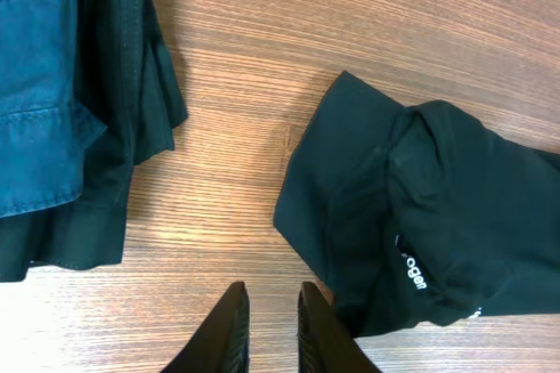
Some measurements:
> Would a gripper entering from the right border of the photo reach the dark garment at x=452, y=225 sooner than one entering from the left border?
yes
> Is the left half of the image free of the part of the dark garment at x=452, y=225?
yes
